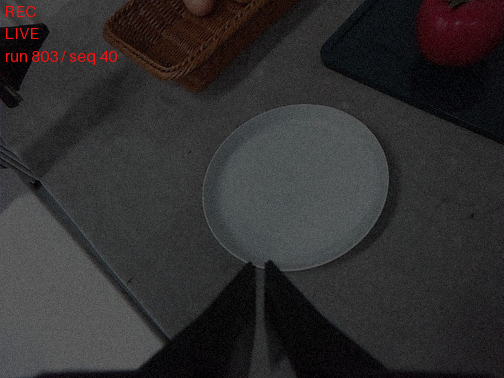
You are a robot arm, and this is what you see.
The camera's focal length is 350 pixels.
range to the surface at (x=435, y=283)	0.288 m
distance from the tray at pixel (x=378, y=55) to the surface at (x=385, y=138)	0.111 m
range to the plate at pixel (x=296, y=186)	0.360 m
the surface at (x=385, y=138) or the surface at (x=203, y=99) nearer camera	the surface at (x=385, y=138)
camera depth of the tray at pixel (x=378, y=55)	0.408 m
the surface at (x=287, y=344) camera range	0.077 m
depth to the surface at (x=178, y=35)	0.527 m
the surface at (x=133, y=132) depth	0.469 m
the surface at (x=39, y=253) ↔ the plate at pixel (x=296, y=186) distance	0.309 m
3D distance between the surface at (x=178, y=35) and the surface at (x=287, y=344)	0.533 m
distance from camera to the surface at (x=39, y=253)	0.416 m
